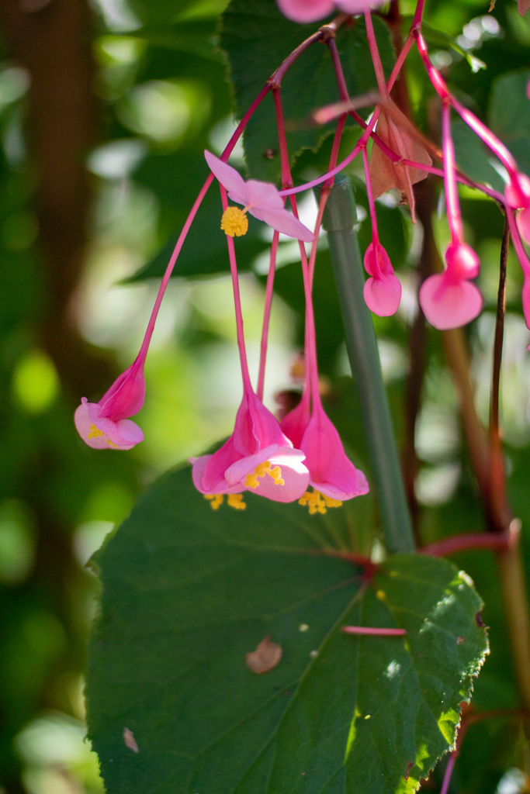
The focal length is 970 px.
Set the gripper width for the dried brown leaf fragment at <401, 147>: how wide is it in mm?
11 millimetres
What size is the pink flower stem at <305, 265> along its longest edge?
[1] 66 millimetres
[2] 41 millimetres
[1] 66 millimetres
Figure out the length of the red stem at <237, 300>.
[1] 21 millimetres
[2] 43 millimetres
[2] 43 millimetres
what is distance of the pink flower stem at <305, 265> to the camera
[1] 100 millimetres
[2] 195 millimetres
[2] 195 millimetres
